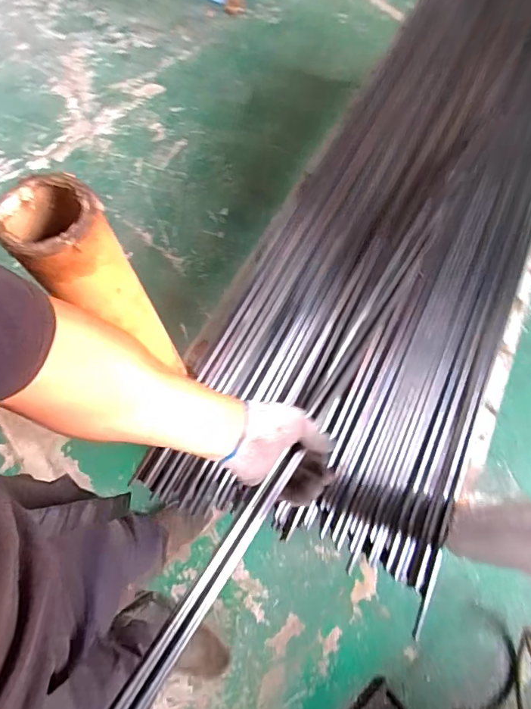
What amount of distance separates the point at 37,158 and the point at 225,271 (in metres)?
0.952

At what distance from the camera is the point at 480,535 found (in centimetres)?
62.8

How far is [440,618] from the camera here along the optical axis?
4.117 feet

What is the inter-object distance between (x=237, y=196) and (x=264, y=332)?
0.980m

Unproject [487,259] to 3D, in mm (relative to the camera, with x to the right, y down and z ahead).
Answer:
(490, -211, 928)

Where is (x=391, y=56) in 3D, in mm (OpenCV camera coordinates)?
(378, -895, 1223)

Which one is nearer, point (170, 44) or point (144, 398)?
point (144, 398)

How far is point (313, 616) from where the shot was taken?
122.4 cm

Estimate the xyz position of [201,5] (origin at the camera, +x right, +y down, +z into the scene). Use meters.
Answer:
(-0.295, -1.604, 1.893)

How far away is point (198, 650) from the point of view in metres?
1.169

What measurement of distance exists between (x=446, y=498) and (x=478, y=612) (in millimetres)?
697

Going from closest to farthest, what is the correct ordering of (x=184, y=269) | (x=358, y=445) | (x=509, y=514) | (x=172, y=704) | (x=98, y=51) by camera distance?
(x=509, y=514) < (x=358, y=445) < (x=172, y=704) < (x=184, y=269) < (x=98, y=51)

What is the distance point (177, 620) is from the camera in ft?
1.522

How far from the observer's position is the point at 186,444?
1.547ft

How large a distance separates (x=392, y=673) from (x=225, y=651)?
1.431 feet

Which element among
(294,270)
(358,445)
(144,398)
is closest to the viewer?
(144,398)

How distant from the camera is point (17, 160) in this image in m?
1.756

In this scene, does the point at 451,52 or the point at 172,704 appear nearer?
the point at 451,52

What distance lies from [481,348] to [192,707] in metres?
1.118

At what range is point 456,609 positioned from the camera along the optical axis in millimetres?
1256

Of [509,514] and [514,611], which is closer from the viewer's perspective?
[509,514]

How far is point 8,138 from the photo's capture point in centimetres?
181.8

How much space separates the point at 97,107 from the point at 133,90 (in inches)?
8.46
